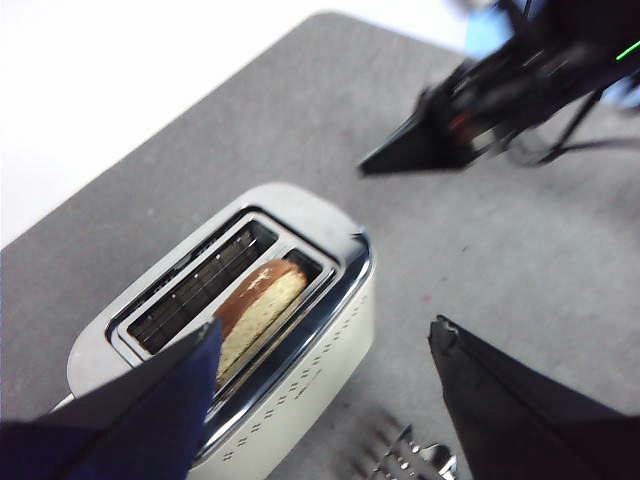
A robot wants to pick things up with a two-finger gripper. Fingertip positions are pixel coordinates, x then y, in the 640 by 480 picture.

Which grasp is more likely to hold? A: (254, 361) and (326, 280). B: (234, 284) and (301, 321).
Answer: B

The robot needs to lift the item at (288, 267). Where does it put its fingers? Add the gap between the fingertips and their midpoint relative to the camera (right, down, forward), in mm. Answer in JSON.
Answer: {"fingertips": [[247, 270], [272, 347]], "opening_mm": 73, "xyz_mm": [-53, 51, 350]}

